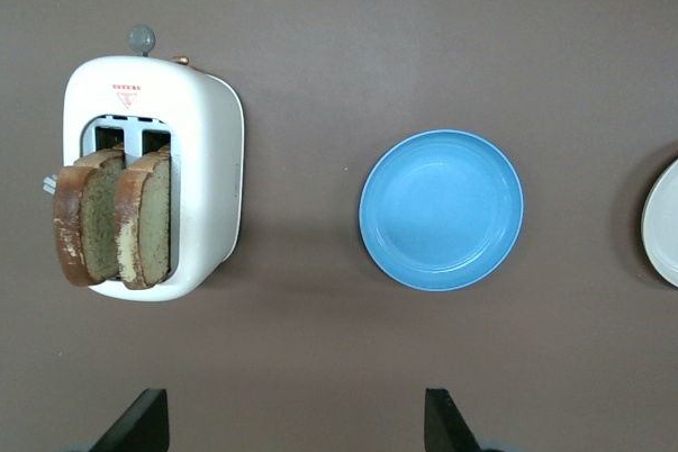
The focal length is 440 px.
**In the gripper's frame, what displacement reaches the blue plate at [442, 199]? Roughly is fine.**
Right by 0.16 m, up by 0.07 m and forward by 0.39 m

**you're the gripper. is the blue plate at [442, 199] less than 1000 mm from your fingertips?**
Yep

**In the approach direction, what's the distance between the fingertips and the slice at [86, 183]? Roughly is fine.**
0.17 m

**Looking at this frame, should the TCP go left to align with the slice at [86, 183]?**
Yep

